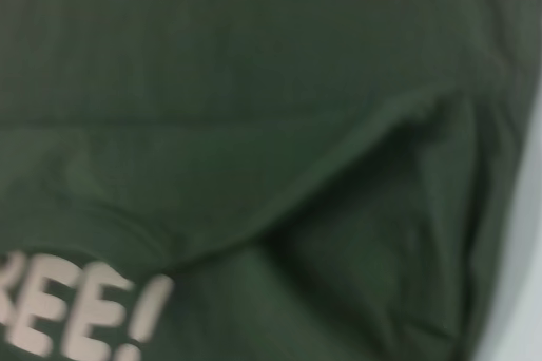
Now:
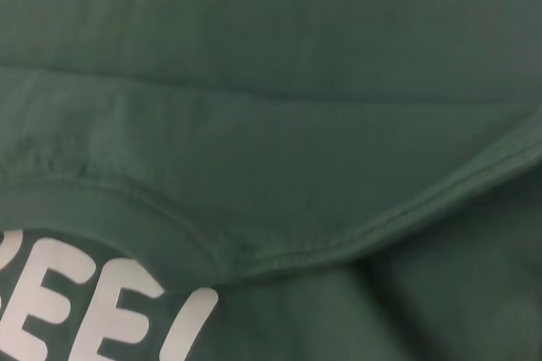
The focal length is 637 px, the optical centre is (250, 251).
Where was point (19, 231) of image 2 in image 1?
[18, 251]
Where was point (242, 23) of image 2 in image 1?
[170, 67]
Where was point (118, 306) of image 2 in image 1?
[99, 299]
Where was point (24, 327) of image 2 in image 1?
[30, 325]
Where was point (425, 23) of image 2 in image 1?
[303, 50]
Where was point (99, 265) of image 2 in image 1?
[82, 269]
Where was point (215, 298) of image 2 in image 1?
[171, 283]
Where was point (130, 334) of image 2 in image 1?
[109, 318]
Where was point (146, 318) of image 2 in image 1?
[120, 305]
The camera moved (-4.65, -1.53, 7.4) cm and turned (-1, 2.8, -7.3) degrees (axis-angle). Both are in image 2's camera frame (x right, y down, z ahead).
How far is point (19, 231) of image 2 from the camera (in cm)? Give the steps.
Same point in image 1: (18, 251)
Lens distortion: small
Corrected for the turn = (18, 251) rotated by (1, -2.8, 7.3) degrees = (-15, 208)
Parallax in x = -15 - 19 = -34 px
Pixels from centre = -15 - 250 = -265 px
Depth = (focal length · move right - pixels from centre · move ahead) / parallax = (637 · (-4.65) - (-265) · 7.4) / (-34) = (-2962.05 - (-1961)) / (-34) = -1001.05 / (-34) = 29.4 cm
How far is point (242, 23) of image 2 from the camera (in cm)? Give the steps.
Same point in image 1: (170, 67)
Lens distortion: small
Corrected for the turn = (170, 67) rotated by (1, -2.8, 7.3) degrees = (163, 43)
Parallax in x = 163 - 242 = -79 px
Pixels from centre = 163 - 250 = -87 px
Depth = (focal length · move right - pixels from centre · move ahead) / parallax = (637 · (-4.65) - (-87) · 7.4) / (-79) = (-2962.05 - (-643.8)) / (-79) = -2318.25 / (-79) = 29.3 cm
